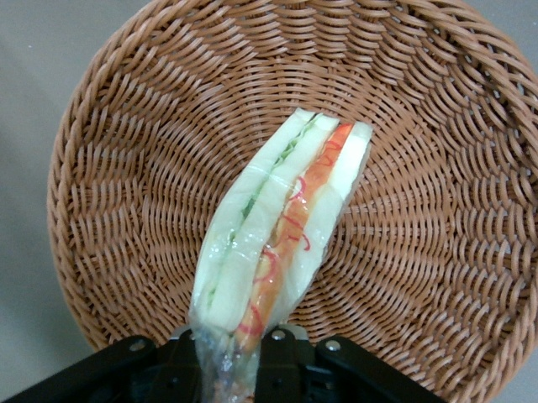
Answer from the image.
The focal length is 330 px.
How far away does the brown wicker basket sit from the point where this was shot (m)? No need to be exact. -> Its depth is about 0.22m.
